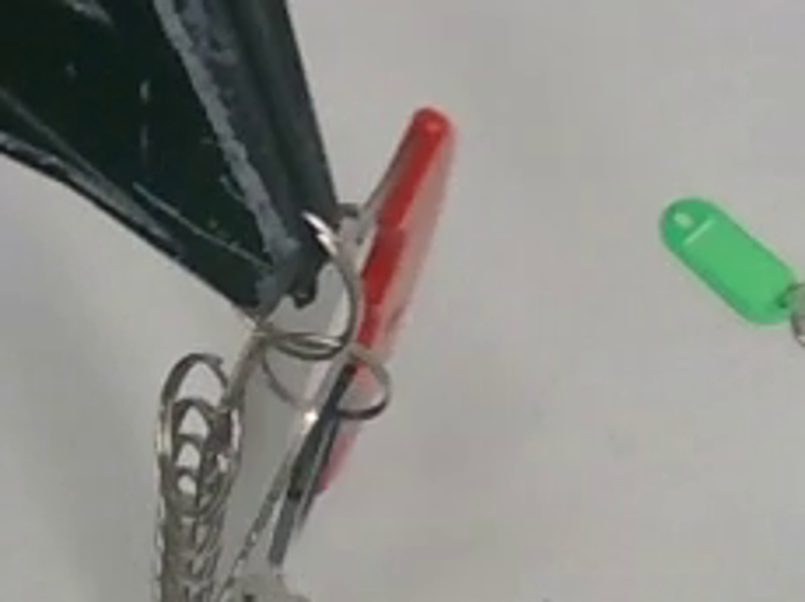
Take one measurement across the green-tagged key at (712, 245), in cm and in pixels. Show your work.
Actual size ≈ 4.9 cm
Endpoints: (667, 207), (792, 314)
Size in the image = √((792 - 667)² + (314 - 207)²) = 165 px
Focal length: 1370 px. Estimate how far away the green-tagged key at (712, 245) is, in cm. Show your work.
Distance = focal length · actual size / size in the image = 1370 · 4.9 / 165 = 40.7 cm
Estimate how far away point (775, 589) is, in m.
0.374
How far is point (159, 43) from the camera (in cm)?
14.3
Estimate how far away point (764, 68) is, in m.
0.444
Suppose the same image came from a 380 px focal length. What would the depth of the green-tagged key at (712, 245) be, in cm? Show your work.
Distance = focal length · actual size / size in the image = 380 · 4.9 / 165 = 11.3 cm
